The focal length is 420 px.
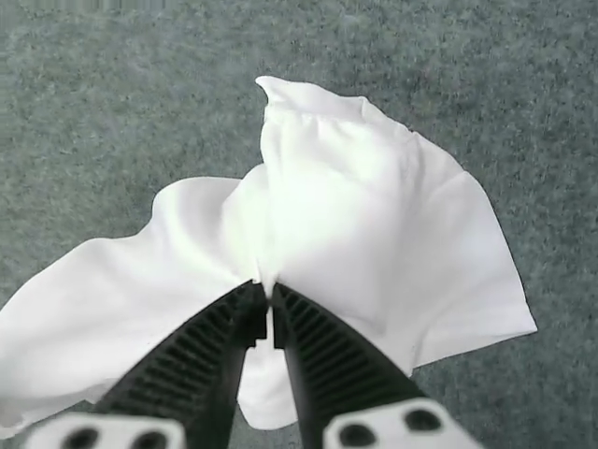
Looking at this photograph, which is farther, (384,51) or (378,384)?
(384,51)

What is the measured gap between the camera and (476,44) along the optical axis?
243 millimetres

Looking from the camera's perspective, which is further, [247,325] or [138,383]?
[247,325]

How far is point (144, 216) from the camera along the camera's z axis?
10.75 inches

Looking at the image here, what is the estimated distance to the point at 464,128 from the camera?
24.6 centimetres

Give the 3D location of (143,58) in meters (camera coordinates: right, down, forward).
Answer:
(-0.095, -0.102, 0.269)

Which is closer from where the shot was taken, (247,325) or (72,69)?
(247,325)

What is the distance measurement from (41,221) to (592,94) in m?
0.345

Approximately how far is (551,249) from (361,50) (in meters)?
0.159

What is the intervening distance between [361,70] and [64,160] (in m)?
0.198

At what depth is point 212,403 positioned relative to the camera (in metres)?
0.085

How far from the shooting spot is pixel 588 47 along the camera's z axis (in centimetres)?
23.6

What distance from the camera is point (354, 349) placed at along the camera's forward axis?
99 millimetres

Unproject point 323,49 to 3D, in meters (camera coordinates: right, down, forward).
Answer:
(0.018, -0.102, 0.255)

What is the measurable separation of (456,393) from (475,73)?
188 mm

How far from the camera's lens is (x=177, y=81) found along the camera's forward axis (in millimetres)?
268

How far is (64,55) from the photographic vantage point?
0.904 ft
